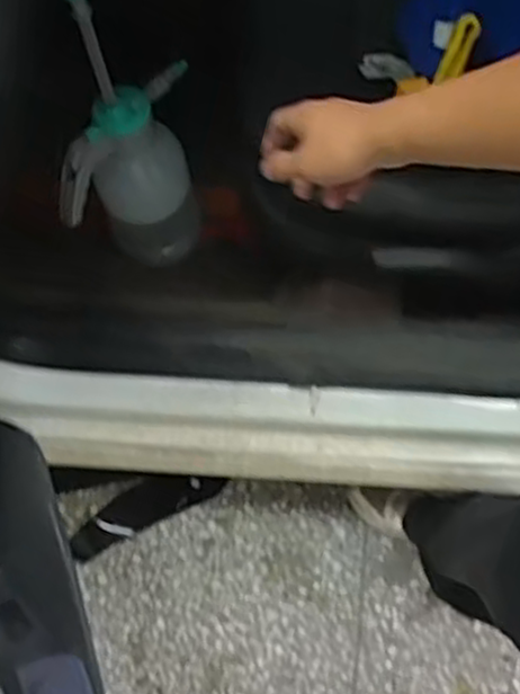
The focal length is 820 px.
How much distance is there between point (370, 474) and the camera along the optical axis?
1109 millimetres

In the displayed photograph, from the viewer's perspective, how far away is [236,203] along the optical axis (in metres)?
1.205

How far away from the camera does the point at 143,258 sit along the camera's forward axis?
117.8 centimetres

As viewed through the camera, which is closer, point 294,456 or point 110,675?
point 294,456

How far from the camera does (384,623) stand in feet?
4.251

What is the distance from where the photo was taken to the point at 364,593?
1313 mm

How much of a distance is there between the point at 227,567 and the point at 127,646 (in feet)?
0.663

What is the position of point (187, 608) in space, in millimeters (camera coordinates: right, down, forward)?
(-118, 427, 1314)

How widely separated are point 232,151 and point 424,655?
82.3 centimetres

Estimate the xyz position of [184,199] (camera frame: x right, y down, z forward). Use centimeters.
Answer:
(-10.4, -20.0, 115.8)

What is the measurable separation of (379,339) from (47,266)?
1.525 feet

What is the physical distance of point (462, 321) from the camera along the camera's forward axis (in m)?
1.087

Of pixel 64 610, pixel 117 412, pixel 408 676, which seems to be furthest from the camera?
pixel 408 676

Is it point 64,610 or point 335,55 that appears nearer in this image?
point 64,610

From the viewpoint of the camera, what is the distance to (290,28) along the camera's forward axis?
3.142 ft

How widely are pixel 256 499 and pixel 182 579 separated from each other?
17.7 cm

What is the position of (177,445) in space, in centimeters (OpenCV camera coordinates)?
(-11.3, 13.6, 112.1)

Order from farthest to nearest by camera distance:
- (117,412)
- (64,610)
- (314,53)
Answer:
(117,412)
(314,53)
(64,610)

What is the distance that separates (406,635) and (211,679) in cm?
32.1

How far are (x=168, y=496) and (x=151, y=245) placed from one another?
46.1 cm

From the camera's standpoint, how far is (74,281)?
1159mm

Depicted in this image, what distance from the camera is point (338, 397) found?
3.514 ft
